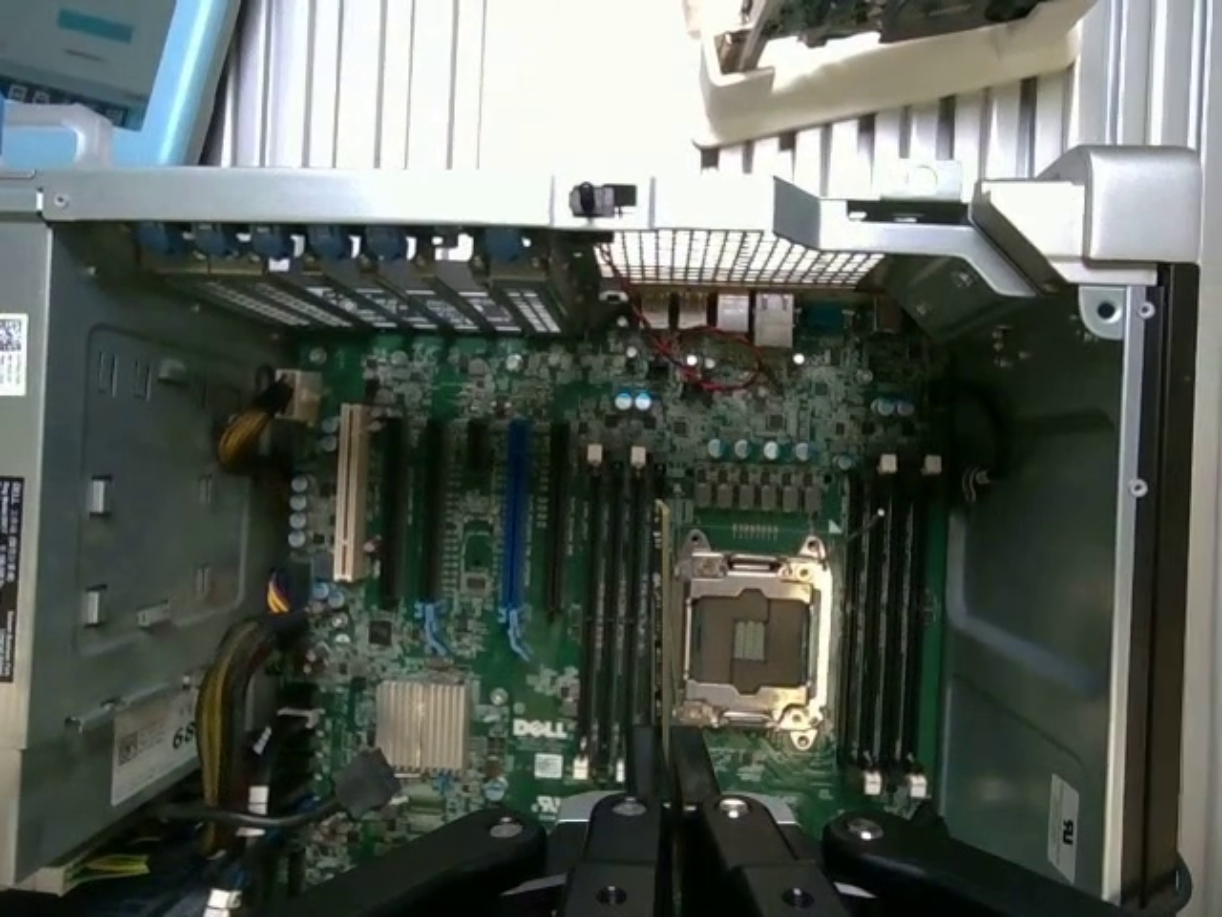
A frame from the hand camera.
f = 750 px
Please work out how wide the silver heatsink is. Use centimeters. around 4.5 centimetres
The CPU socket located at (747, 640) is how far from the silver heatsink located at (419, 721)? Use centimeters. around 16.6 centimetres
